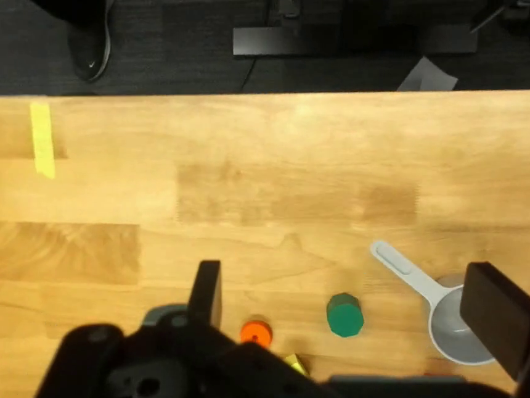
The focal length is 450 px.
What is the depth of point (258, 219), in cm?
51.6
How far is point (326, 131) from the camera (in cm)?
48.8
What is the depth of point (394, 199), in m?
0.49
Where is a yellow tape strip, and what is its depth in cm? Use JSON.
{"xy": [43, 140], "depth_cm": 53.2}
